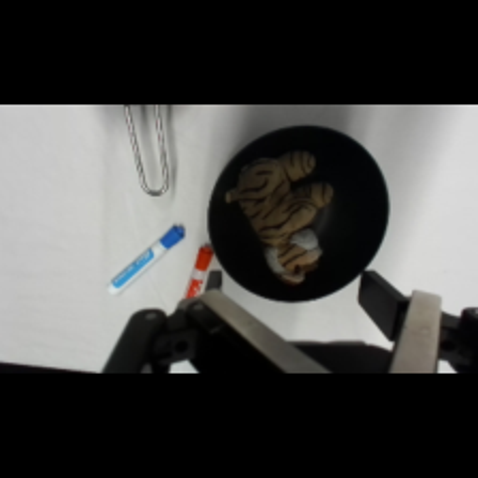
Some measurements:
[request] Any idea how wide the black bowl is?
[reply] 17.7 cm
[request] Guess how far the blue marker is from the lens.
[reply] 31.3 cm
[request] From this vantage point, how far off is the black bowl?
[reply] 29.2 cm
